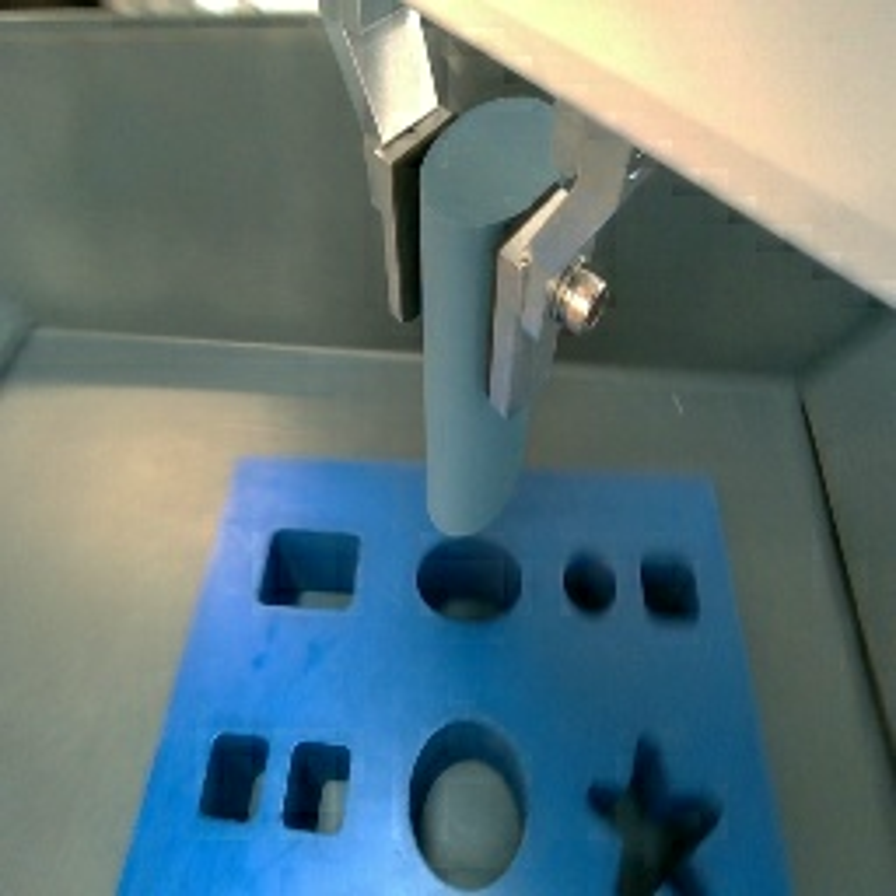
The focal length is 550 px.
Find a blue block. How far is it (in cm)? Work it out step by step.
Position in the image: (603, 677)
Endpoints: (180, 677), (747, 677)
Size in pixels = 747 − 180 = 567 px
Real size ≈ 22.7 cm
Depth = focal length × real size / size in pixels = 550 × 22.7 / 567 = 22.0 cm
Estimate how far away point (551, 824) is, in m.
0.192
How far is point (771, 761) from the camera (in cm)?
24.2
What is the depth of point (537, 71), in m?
0.079
